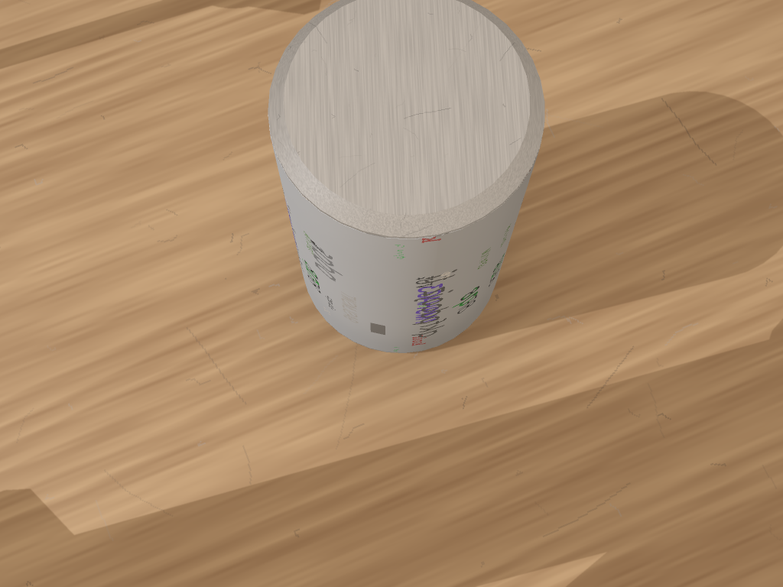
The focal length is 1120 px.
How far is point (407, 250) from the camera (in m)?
0.265
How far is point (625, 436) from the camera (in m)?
0.362
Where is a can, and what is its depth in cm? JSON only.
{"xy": [404, 162], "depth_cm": 25.7}
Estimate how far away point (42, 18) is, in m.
0.404
